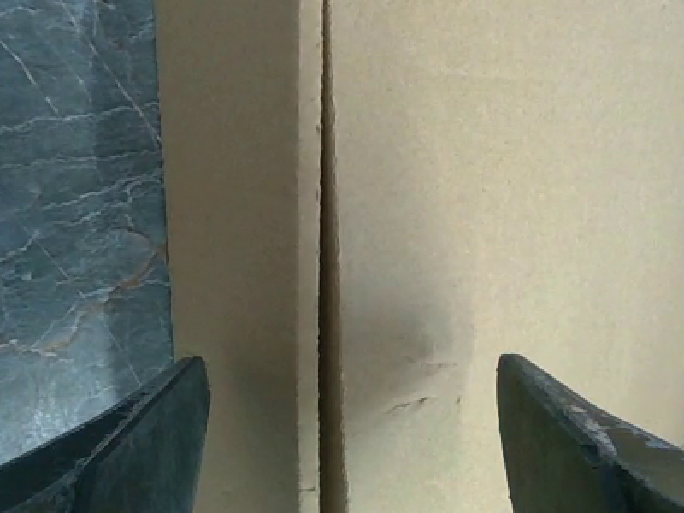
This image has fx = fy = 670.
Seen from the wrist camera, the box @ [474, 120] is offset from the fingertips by three centimetres right.
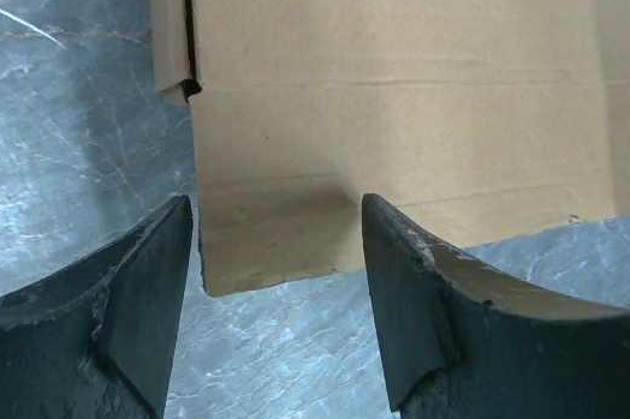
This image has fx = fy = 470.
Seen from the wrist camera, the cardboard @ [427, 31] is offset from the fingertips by five centimetres right.
